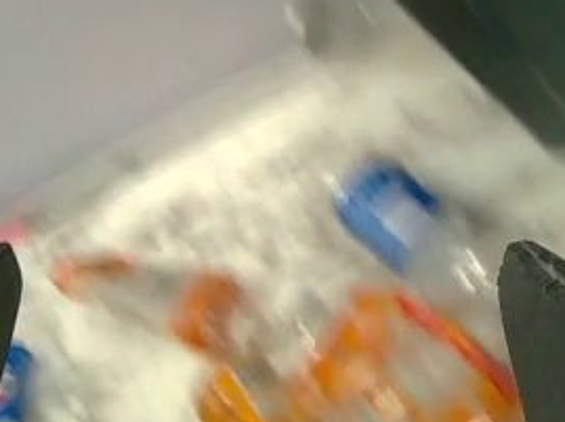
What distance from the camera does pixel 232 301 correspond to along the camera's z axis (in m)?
0.650

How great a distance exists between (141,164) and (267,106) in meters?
0.160

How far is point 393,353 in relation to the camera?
1.706 feet

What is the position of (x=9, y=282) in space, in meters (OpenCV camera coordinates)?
(-0.050, 0.013, 0.151)

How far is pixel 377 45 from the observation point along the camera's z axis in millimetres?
702

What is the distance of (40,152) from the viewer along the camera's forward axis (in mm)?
866

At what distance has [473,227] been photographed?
57.5cm

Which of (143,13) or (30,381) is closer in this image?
(143,13)

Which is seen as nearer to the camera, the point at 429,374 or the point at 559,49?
the point at 559,49

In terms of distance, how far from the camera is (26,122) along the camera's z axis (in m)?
0.825

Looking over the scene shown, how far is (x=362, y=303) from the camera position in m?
0.537

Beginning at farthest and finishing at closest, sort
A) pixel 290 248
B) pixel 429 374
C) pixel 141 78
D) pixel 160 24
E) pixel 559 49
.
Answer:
pixel 141 78 → pixel 160 24 → pixel 290 248 → pixel 429 374 → pixel 559 49

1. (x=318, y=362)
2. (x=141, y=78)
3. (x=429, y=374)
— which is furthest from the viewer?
(x=141, y=78)

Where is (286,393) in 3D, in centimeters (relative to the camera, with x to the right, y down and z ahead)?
(0.3, 12.3, 56.7)

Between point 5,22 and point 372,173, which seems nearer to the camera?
point 372,173

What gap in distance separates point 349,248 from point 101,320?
0.270 meters

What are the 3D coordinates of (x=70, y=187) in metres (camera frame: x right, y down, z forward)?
(-0.232, -0.026, 0.901)

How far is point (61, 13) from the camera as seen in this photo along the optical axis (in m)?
0.707

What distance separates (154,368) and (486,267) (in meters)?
0.318

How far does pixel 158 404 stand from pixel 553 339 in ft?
1.967

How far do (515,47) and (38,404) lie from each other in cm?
55.9

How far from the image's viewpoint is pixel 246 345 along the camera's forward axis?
0.640 m

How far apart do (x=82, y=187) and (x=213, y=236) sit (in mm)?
223
